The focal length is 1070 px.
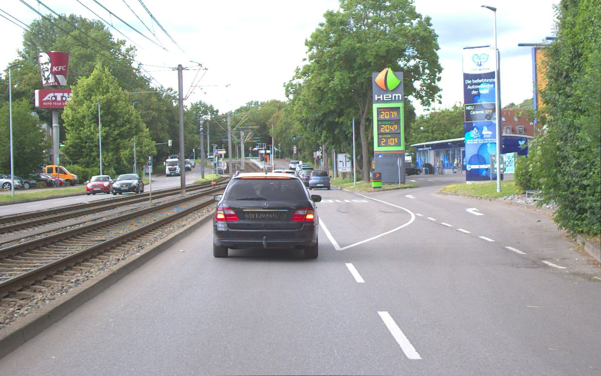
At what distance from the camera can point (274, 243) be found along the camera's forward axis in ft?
54.9

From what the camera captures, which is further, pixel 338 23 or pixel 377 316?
pixel 338 23

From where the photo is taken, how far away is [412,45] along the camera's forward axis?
7144cm

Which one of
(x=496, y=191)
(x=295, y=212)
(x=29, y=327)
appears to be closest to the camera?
(x=29, y=327)

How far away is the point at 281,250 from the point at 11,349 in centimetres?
879

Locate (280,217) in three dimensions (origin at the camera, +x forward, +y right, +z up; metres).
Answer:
(16.94, -0.28, -0.53)

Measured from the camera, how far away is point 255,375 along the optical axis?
795 centimetres

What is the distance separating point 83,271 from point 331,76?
195ft

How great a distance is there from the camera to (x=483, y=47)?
59.2m

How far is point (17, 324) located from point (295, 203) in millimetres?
7534

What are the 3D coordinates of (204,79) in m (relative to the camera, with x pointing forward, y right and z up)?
(60.38, -5.32, 5.85)

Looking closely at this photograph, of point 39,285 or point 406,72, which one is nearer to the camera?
point 39,285

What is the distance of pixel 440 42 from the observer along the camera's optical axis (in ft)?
244

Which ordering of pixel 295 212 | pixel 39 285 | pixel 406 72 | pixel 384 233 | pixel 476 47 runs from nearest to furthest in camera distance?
1. pixel 39 285
2. pixel 295 212
3. pixel 384 233
4. pixel 476 47
5. pixel 406 72

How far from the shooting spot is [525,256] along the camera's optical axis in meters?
19.3

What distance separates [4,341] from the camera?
343 inches

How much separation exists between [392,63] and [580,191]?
5423 cm

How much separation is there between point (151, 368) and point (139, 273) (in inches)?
289

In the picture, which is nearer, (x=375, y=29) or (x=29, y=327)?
(x=29, y=327)

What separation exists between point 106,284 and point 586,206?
1171 centimetres

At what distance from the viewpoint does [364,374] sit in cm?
811

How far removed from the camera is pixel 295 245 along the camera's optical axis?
16.8m

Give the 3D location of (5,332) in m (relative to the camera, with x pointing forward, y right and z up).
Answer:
(9.28, -2.54, -1.27)
